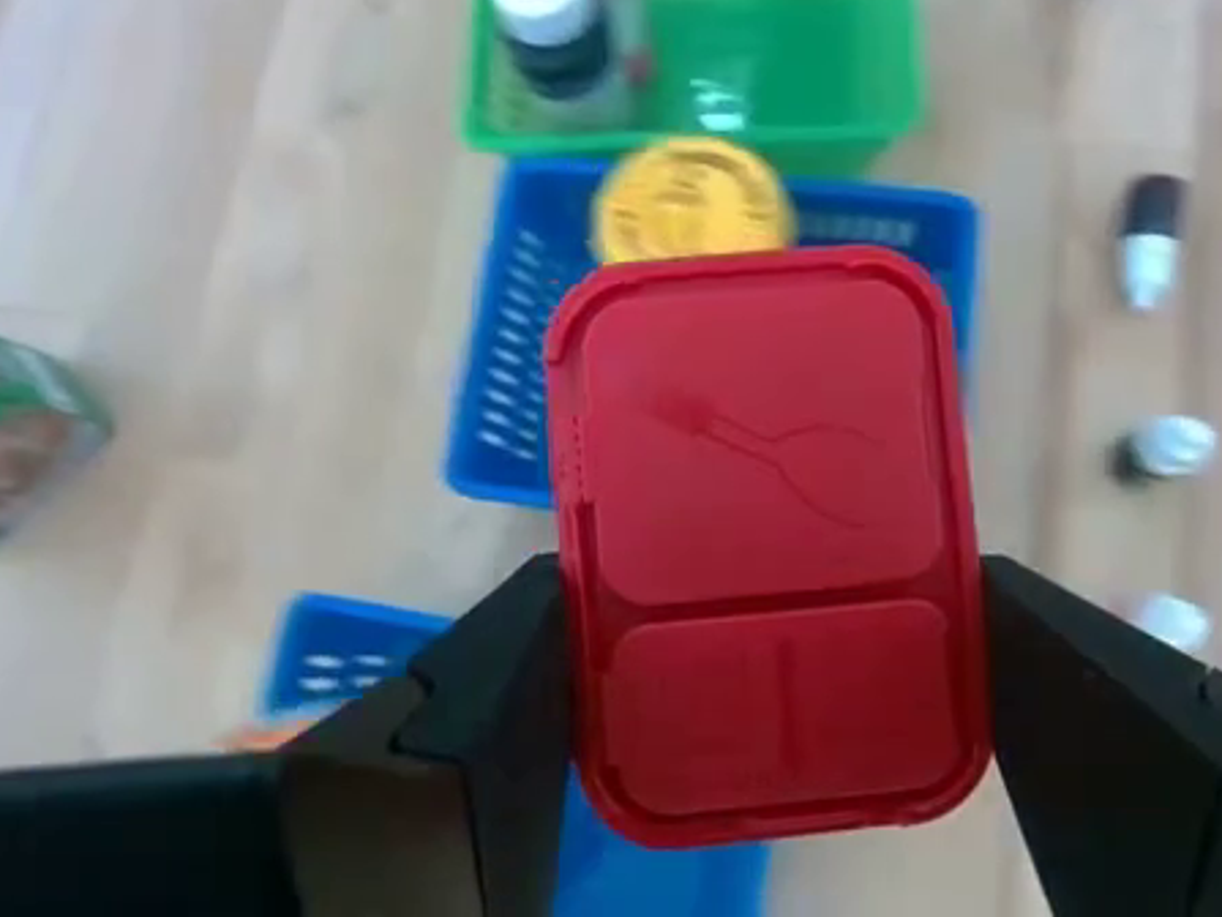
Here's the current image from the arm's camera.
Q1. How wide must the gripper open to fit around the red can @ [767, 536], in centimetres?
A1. 4 cm

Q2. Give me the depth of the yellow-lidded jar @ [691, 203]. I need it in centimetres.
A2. 22 cm

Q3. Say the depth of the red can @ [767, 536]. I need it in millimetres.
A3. 94 mm

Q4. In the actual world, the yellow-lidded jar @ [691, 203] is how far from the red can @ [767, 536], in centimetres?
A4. 15 cm

